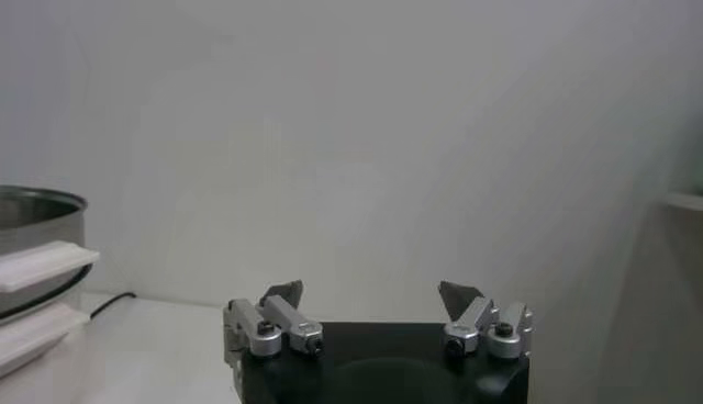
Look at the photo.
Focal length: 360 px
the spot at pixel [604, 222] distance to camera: 57 centimetres
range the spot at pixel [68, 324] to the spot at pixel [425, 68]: 54 centimetres
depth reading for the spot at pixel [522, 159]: 56 centimetres
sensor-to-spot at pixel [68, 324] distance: 32 centimetres
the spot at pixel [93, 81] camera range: 60 centimetres
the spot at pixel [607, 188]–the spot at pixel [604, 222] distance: 5 centimetres
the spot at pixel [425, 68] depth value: 55 centimetres
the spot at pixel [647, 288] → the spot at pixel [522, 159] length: 30 centimetres
